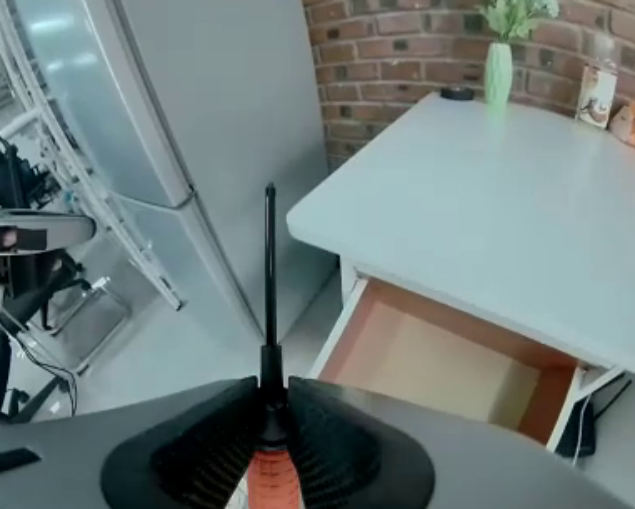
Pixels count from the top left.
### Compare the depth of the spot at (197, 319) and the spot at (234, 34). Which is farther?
spot at (197, 319)

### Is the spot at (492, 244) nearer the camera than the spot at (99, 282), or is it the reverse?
spot at (492, 244)

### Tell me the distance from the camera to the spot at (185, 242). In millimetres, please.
467

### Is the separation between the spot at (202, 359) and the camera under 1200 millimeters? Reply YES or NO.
YES

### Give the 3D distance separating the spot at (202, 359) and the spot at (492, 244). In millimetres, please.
1050

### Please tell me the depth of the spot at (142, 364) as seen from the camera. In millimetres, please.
910

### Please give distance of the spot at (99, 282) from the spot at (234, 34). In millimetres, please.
1760

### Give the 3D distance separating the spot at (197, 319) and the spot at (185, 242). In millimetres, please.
707

